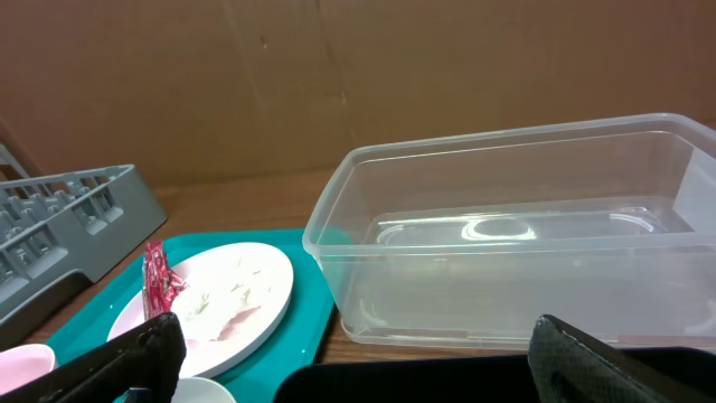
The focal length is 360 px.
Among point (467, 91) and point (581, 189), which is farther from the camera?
point (467, 91)

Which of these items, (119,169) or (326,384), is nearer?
(326,384)

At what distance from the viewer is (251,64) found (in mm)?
586

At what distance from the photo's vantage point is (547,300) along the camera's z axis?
0.250 meters

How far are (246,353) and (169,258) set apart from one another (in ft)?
0.827

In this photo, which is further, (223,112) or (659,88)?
(223,112)

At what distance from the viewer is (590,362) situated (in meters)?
0.071

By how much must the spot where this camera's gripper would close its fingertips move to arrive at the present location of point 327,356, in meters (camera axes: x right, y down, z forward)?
(-0.023, 0.097, 0.212)

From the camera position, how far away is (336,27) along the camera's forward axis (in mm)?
534

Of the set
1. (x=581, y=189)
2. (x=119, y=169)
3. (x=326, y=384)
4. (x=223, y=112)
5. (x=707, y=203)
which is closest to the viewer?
(x=326, y=384)

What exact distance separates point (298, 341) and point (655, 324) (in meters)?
0.271

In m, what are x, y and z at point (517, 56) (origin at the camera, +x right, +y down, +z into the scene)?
(0.232, -0.205, 0.515)

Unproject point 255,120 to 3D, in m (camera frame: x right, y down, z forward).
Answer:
(-0.175, -0.140, 0.638)

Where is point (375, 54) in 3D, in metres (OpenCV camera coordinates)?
(0.030, -0.219, 0.546)

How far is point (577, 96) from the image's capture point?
1.740ft

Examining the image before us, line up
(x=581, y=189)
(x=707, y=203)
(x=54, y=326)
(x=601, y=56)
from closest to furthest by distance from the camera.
(x=707, y=203)
(x=581, y=189)
(x=54, y=326)
(x=601, y=56)

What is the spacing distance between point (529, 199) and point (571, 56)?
0.249 meters

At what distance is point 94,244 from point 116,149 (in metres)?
0.314

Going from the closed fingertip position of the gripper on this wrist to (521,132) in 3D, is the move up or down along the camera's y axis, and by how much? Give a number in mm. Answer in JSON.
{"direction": "up", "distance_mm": 103}

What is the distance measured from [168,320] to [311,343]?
238mm

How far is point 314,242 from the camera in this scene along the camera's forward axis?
280mm

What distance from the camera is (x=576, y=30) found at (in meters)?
0.486

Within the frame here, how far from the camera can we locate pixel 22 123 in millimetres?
738

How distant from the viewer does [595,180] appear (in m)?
0.372

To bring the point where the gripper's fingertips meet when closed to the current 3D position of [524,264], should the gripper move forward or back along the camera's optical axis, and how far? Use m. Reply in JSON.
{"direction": "forward", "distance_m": 0.134}

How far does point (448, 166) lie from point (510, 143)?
0.218ft

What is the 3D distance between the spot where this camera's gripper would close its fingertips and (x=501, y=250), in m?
0.157
